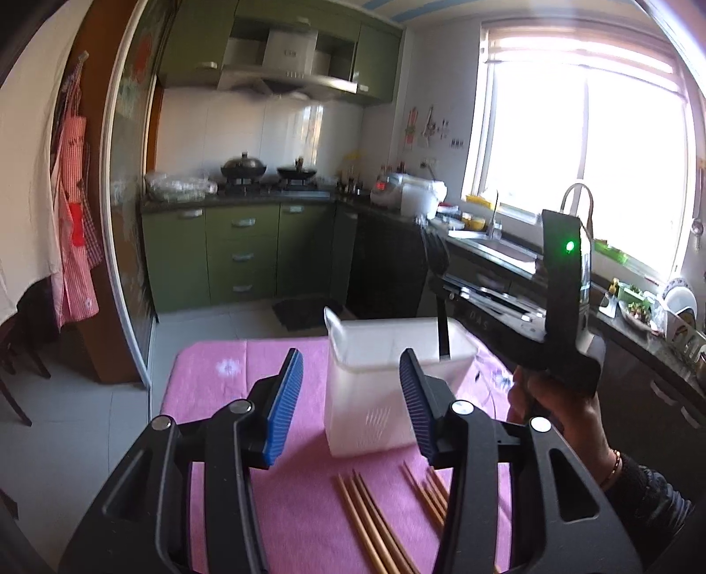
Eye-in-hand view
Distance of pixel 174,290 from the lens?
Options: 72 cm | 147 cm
147 cm
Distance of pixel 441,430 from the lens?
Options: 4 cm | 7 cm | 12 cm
7 cm
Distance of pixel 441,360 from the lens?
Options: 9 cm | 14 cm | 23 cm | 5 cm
23 cm
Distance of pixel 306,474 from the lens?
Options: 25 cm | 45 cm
25 cm
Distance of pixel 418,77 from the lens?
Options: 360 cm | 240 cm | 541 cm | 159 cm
159 cm
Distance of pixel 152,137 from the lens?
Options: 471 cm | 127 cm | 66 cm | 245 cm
127 cm
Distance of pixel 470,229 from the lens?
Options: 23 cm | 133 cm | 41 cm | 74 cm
133 cm
